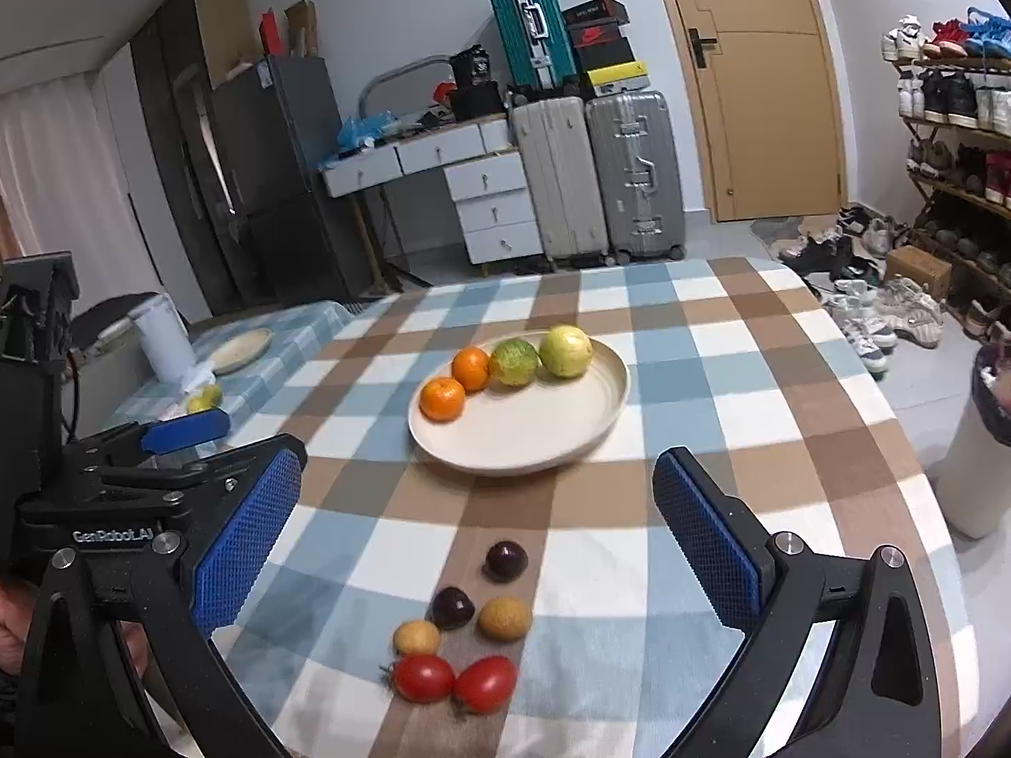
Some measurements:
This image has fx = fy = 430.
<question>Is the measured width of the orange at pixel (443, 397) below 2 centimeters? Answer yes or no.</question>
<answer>no</answer>
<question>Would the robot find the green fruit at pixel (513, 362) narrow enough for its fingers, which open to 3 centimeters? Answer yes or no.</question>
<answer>no</answer>
